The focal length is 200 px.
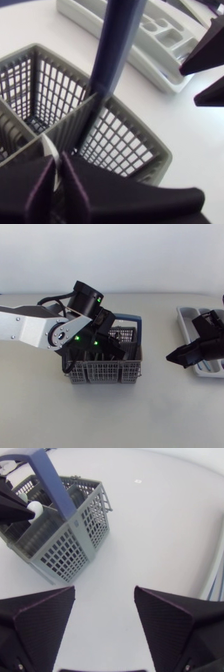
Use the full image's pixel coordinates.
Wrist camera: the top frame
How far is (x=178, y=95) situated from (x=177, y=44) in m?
0.128

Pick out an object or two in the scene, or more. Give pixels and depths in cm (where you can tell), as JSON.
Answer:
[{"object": "blue handle", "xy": [119, 44], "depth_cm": 12.2}, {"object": "utensil", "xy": [48, 147]}]

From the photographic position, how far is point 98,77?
14.6cm

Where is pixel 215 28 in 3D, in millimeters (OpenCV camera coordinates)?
(125, -91, 191)

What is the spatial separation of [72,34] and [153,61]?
0.594 feet

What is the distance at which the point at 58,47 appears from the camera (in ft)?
1.135

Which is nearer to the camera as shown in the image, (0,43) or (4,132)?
(4,132)

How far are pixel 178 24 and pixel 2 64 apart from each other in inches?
20.15

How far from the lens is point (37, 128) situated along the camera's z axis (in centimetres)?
22.2

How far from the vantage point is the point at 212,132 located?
355 millimetres

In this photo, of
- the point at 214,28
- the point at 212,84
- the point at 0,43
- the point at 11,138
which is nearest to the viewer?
the point at 11,138

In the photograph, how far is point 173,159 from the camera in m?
0.287

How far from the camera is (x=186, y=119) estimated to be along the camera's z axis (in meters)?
0.346

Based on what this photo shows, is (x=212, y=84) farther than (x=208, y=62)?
No

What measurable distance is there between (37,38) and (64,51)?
0.064m

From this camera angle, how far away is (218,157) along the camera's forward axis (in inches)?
12.75

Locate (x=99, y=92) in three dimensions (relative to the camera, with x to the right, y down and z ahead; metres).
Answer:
(-0.009, -0.015, 0.154)

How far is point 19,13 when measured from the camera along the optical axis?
38.3 centimetres
